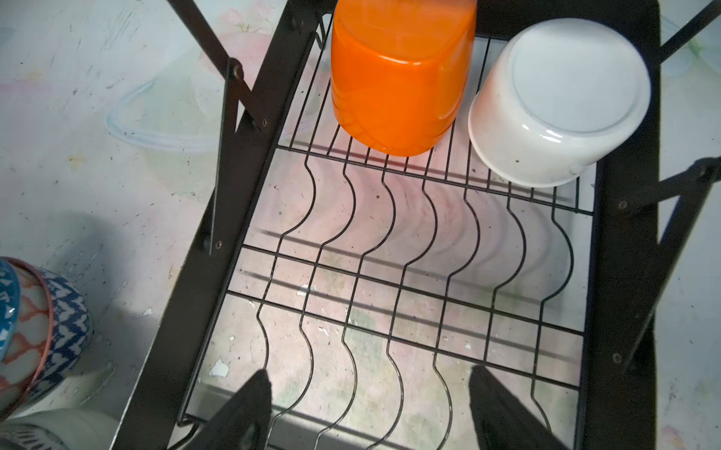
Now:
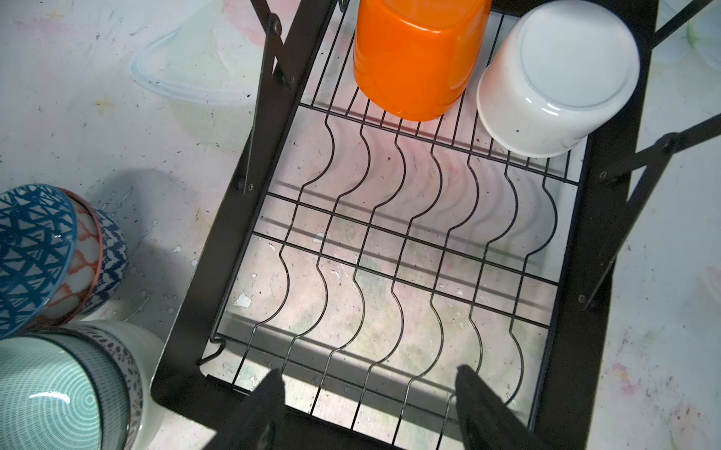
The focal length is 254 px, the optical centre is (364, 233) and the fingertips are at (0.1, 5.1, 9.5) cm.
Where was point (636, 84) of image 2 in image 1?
[649, 103]
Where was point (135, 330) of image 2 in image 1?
[85, 422]
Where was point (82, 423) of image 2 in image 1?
out of view
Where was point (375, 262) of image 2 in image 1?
[367, 315]
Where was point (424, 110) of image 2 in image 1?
[412, 144]
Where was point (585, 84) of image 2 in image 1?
[590, 107]
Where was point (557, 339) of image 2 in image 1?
[591, 403]
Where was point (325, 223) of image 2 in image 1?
[309, 273]
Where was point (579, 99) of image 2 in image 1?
[585, 124]
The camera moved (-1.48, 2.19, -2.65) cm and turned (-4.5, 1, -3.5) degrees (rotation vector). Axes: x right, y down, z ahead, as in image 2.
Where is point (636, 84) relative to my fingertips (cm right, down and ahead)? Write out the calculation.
Same point in image 1: (649, 103)
Lens distortion: small
Corrected for the turn = (649, 103) rotated by (4.5, -1, 3.5) degrees = (659, 98)
Shift in x = 659 - 636 = 23 px
Pixels from centre = 659 - 364 = 295 px
Depth = (focal length * move right - pixels from centre * move ahead) / shift = (254 * (-1.48) - 295 * (-2.65)) / 23 = (-375.92 - (-781.75)) / 23 = 405.83 / 23 = 17.6 cm
Right of the camera: about 18.9 cm
Down from the camera: about -9.7 cm
From the fingertips = (right, down, depth) - fingertips = (18.9, -9.7, 17.6) - (0.1, 5.1, 9.5) = (18.8, -14.8, 8.1) cm
Between the fingers? no
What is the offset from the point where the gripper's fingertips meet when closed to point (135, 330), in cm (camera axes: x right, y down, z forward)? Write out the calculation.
Same point in image 1: (85, 422)
Lens distortion: small
Corrected for the turn = (85, 422) rotated by (4.5, -1, 3.5) degrees = (79, 379)
Shift in x = 79 - 135 = -56 px
Pixels from centre = 79 - 364 = -285 px
Depth = (focal length * move right - pixels from centre * move ahead) / shift = (254 * (-1.48) - (-285) * (-2.65)) / (-56) = (-375.92 - 755.25) / (-56) = -1131.17 / (-56) = 20.2 cm
Right of the camera: about -18.3 cm
Down from the camera: about 7.3 cm
From the fingertips = (right, down, depth) - fingertips = (-18.3, 7.3, 20.2) - (0.1, 5.1, 9.5) = (-18.4, 2.2, 10.7) cm
Between the fingers? no
